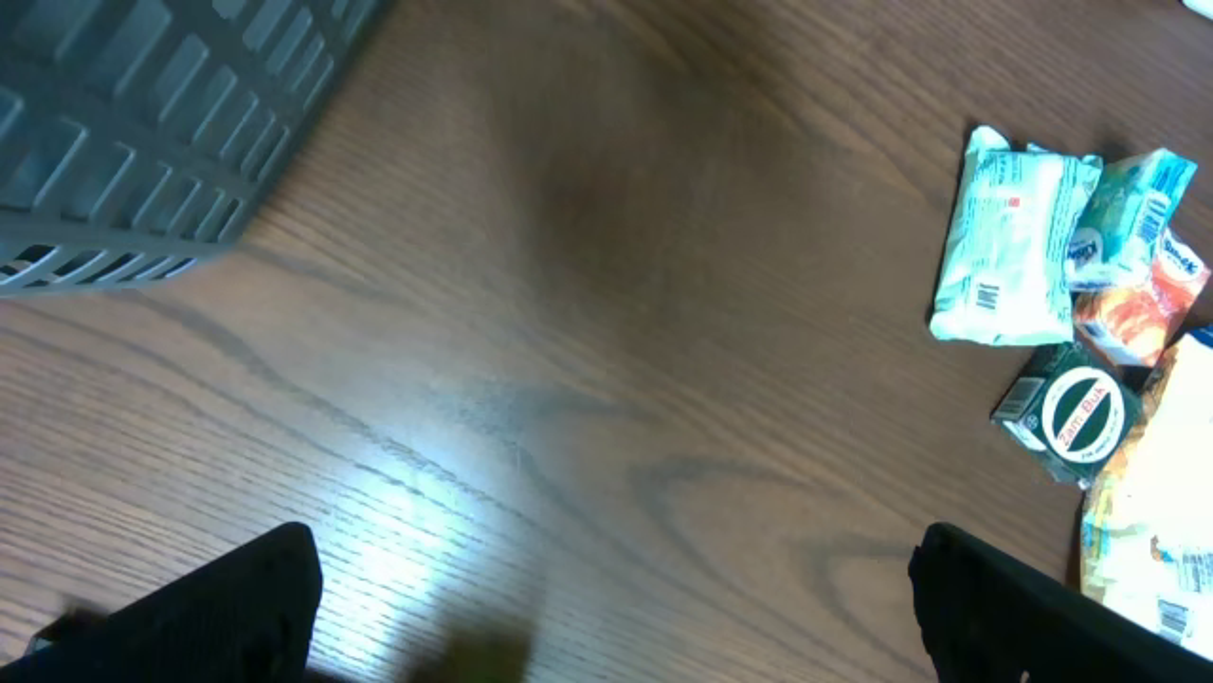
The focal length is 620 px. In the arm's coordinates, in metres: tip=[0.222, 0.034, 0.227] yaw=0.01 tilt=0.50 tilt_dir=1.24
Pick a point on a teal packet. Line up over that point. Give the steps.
Teal packet: at (1143, 186)
Where the gripper would land: (531, 410)
Error right in the picture ≈ 0.325 m
Error up in the picture ≈ 0.124 m
Picture right, in the arm's axes = (cos(yaw), sin(yaw)) = (cos(0.01), sin(0.01)) = (1.000, 0.010)
Picture up, in the arm's axes = (-sin(yaw), cos(yaw)) = (-0.010, 1.000)
Move = error right × picture right + error up × picture up = 0.325 × (1.000, 0.010) + 0.124 × (-0.010, 1.000) = (0.324, 0.127) m
Target = tip + move = (0.222, 0.034) + (0.324, 0.127) = (0.546, 0.161) m
Distance to move = √(0.324² + 0.127²) = 0.348 m
Lined up before moving (within 0.02 m)? 0.348 ≥ 0.02, so no
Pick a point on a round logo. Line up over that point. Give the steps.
Round logo: at (1085, 401)
Where the gripper would land: (531, 410)
Error right in the picture ≈ 0.319 m
Error up in the picture ≈ 0.005 m
Picture right, in the arm's axes = (cos(yaw), sin(yaw)) = (cos(0.01), sin(0.01)) = (1.000, 0.010)
Picture up, in the arm's axes = (-sin(yaw), cos(yaw)) = (-0.010, 1.000)
Move = error right × picture right + error up × picture up = 0.319 × (1.000, 0.010) + 0.005 × (-0.010, 1.000) = (0.319, 0.008) m
Target = tip + move = (0.222, 0.034) + (0.319, 0.008) = (0.541, 0.042) m
Distance to move = √(0.319² + 0.008²) = 0.319 m
Lined up before moving (within 0.02 m)? 0.319 ≥ 0.02, so no
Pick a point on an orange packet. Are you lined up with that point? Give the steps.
Orange packet: at (1126, 315)
Where the gripper would land: (531, 410)
Error right in the picture ≈ 0.340 m
Error up in the picture ≈ 0.056 m
Picture right, in the arm's axes = (cos(yaw), sin(yaw)) = (cos(0.01), sin(0.01)) = (1.000, 0.010)
Picture up, in the arm's axes = (-sin(yaw), cos(yaw)) = (-0.010, 1.000)
Move = error right × picture right + error up × picture up = 0.340 × (1.000, 0.010) + 0.056 × (-0.010, 1.000) = (0.339, 0.059) m
Target = tip + move = (0.222, 0.034) + (0.339, 0.059) = (0.561, 0.093) m
Distance to move = √(0.339² + 0.059²) = 0.344 m
Lined up (within 0.02 m)? 0.344 ≥ 0.02, so no
